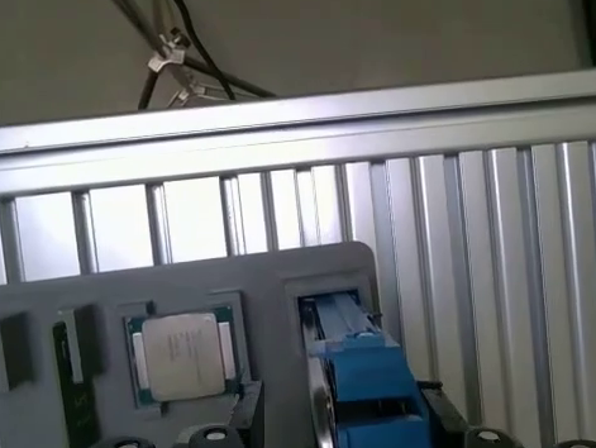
Input: distance camera pixel (144,5)
(Unit: inches)
Output: About 42.1 in.
Input: Let me know whether pixel (438,39) is farther from the camera than 20 in. (Y/N)
Output: Y
Input: Is pixel (246,9) farther from the camera than pixel (424,155)? (Y/N)
Output: Y
Input: depth of pixel (334,20)
(Unit: inches)
Output: Pixel (334,20) sits about 42.5 in away.
Input: Report the point-to-point distance between pixel (424,155) and pixel (246,9). (Unit: inches)
Output: That's roughly 36.2 in.
Input: What's the z-distance of pixel (518,23) from the camera in inches?
Output: Looks like 43.0 in.
Input: Find the depth of pixel (262,79). (Unit: inches)
Output: 41.9 in, roughly.
Input: Roughly how far is pixel (438,39) from pixel (518,23) in the actual scene in inches?
Output: ~7.1 in
